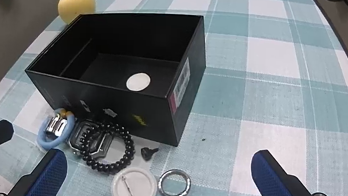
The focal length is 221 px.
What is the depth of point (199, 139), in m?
0.207
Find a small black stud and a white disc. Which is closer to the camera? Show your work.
Small black stud: at (148, 152), depth ≈ 19.9 cm
White disc: at (139, 81), depth ≈ 26.9 cm
Compare the depths: 19.9 < 26.9
Answer: small black stud
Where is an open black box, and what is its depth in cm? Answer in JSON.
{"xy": [118, 68], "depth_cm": 29.8}
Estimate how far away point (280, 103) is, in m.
0.216
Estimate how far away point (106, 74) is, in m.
0.294
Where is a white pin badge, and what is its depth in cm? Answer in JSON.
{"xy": [134, 186], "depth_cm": 18.3}
